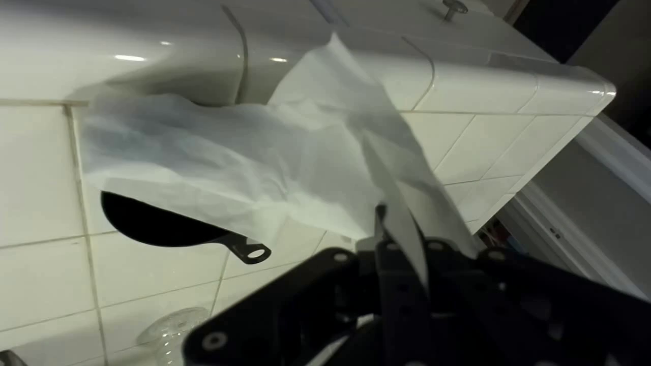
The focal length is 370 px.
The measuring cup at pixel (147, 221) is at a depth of 23 centimeters.
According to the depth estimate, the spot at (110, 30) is 17 centimeters from the camera.
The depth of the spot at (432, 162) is 41 centimeters.
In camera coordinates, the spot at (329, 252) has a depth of 12 centimeters.
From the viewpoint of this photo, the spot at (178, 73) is 20 centimeters away.
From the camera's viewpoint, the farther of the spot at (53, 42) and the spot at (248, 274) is the spot at (248, 274).
